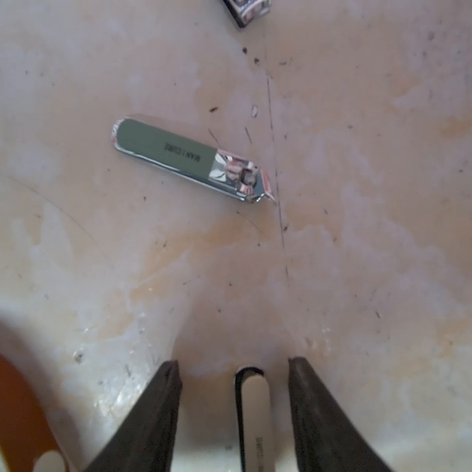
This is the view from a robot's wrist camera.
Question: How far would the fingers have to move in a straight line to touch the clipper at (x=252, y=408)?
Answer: about 0.014 m

